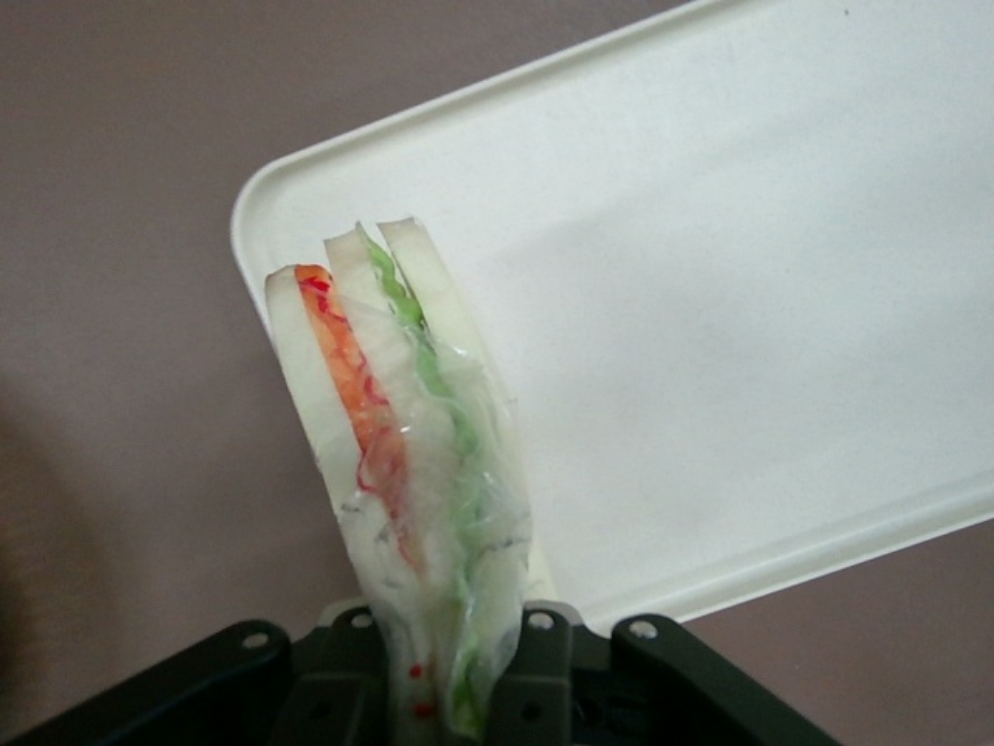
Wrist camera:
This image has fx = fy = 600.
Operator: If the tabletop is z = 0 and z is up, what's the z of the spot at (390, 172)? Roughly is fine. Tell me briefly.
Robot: It's 0 inches up.
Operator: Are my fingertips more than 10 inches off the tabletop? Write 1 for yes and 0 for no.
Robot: 0
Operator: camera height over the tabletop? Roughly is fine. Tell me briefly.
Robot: It's 11 inches up.
